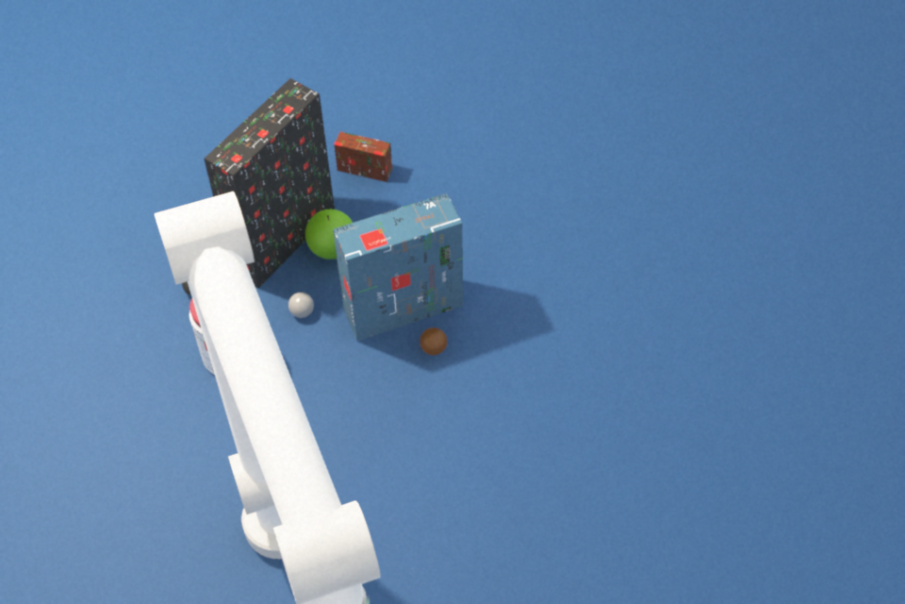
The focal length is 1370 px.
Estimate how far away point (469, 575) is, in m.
1.918
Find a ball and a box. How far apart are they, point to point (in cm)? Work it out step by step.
Ball: pixel (301, 305), depth ~ 214.1 cm
Box: pixel (401, 266), depth ~ 203.2 cm
Difference across the image ~ 17.0 cm
Depth difference = 214.1 - 203.2 = 10.9 cm
Distance = sqrt(difference across the image**2 + depth difference**2) = sqrt(17.0**2 + 10.9**2) = 20.2 cm
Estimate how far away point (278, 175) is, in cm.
208.0
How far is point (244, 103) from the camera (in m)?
2.436
